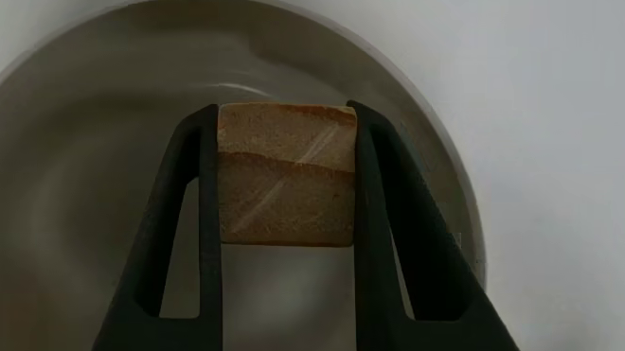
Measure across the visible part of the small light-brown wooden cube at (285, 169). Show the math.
Physical size: about 2.8 cm
Edges: (284, 245), (287, 105)
Apparent size = sqrt((287 - 284)^2 + (245 - 105)^2) = 140 px
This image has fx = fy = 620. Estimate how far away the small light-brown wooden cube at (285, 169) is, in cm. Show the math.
Distance = focal length * physical size / apparent size = 620 * 2.8 / 140 = 12.4 cm
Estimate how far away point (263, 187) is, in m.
0.123
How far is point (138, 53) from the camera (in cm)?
16.1
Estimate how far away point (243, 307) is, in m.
0.178
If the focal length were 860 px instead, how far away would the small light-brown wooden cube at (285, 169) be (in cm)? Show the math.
Distance = focal length * physical size / apparent size = 860 * 2.8 / 140 = 17.2 cm
